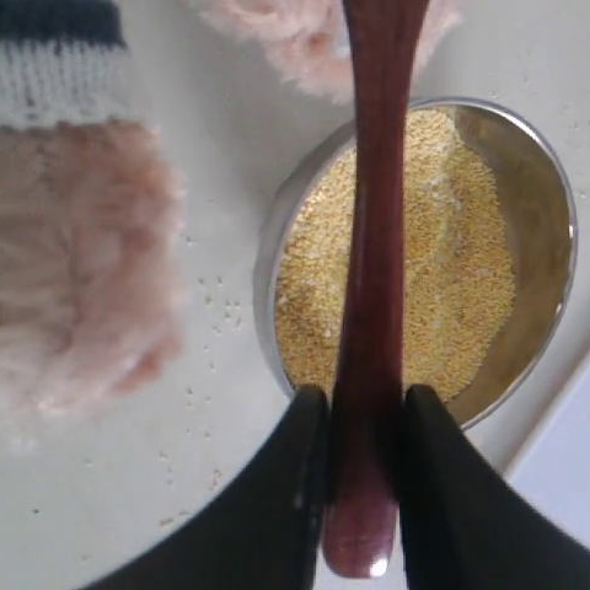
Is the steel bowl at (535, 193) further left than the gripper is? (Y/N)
N

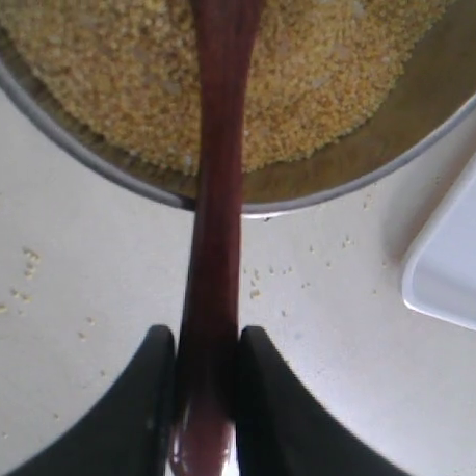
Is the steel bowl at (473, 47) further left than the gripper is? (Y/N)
N

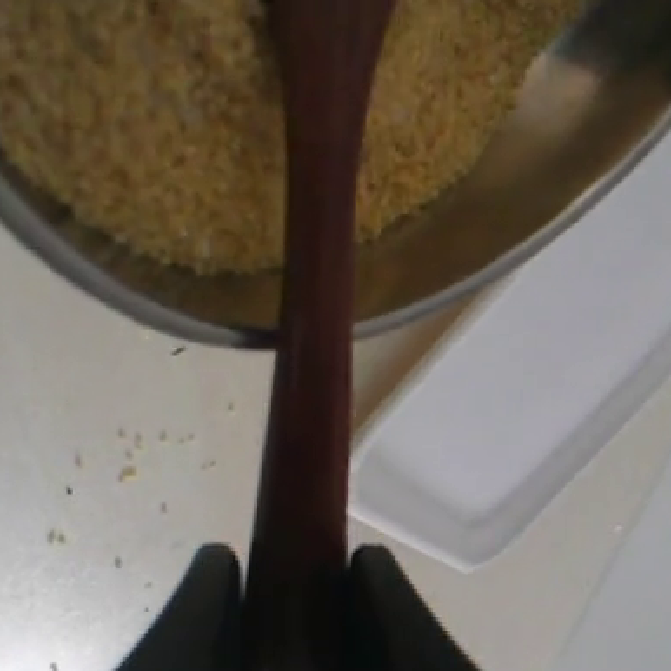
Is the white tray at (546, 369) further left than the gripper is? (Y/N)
N

